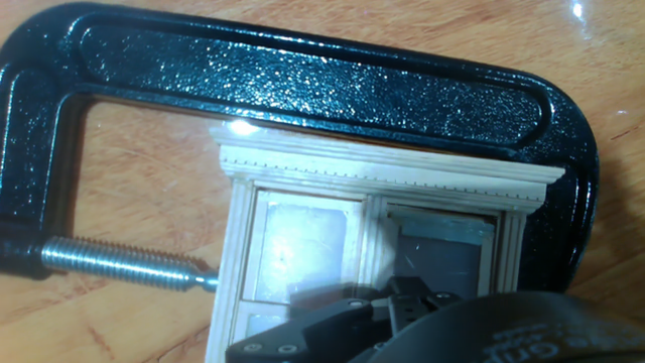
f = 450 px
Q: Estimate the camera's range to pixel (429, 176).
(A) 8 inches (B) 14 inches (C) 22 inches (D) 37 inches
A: A
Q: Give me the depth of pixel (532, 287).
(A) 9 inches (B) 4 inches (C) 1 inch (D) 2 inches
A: A
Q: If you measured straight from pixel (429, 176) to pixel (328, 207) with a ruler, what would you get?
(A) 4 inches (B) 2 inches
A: B
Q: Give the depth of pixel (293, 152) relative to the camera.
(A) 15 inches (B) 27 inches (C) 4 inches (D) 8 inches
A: D
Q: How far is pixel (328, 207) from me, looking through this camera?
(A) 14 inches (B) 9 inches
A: B
